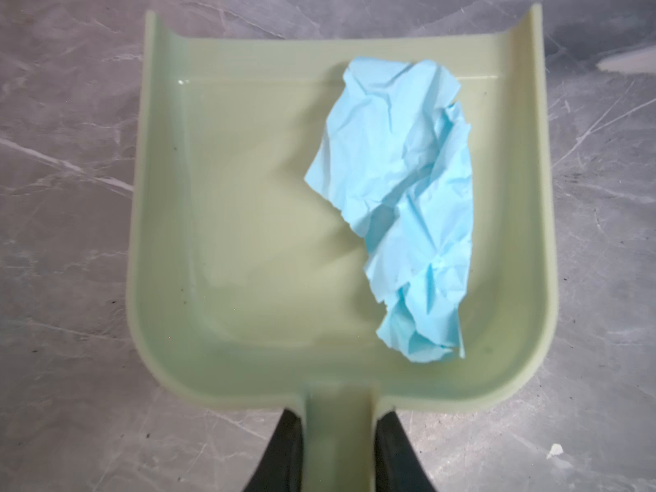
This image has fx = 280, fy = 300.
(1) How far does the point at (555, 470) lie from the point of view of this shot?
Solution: 19.3 cm
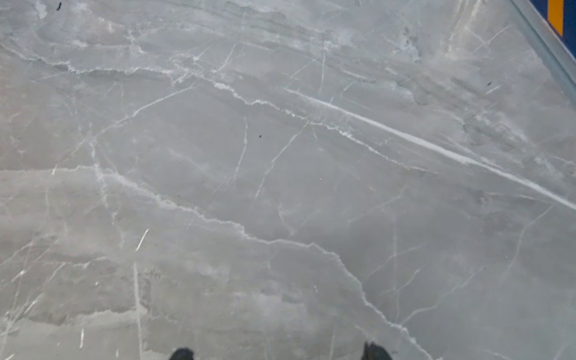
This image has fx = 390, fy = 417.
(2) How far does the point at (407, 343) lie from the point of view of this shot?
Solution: 18.5 cm
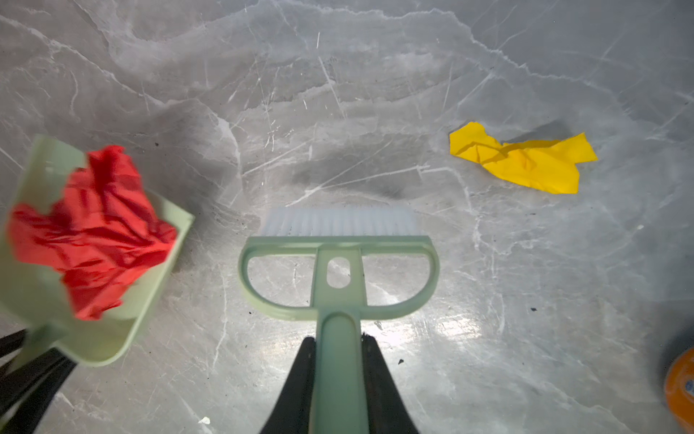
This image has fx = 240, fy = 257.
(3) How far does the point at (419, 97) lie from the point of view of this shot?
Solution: 18.2 cm
